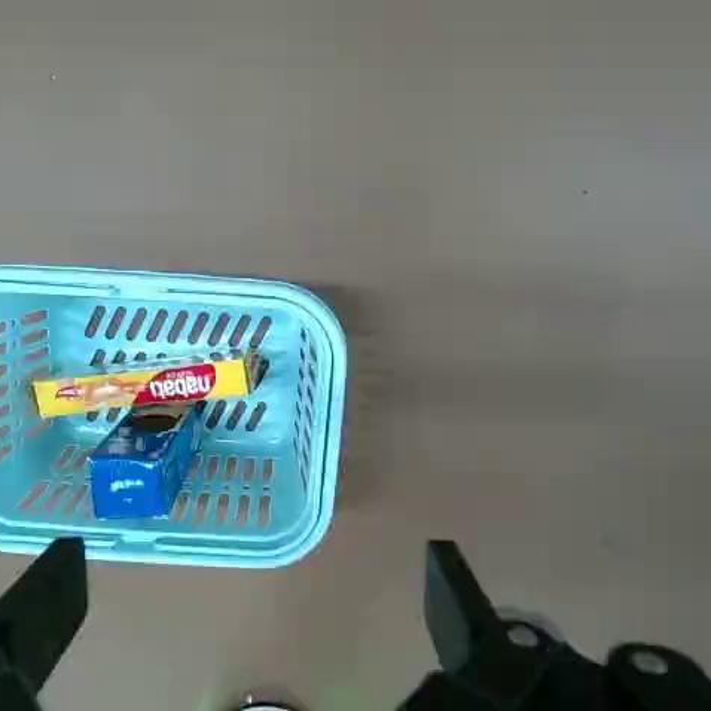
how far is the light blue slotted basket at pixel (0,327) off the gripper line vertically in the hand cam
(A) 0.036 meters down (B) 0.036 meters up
(B)

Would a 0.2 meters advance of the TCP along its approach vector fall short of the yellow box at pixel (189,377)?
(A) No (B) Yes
(B)

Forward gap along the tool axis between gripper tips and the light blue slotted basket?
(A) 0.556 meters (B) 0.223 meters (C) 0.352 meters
(C)

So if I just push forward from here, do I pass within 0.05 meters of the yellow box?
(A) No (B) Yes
(A)

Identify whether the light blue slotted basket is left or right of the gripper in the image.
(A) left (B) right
(A)

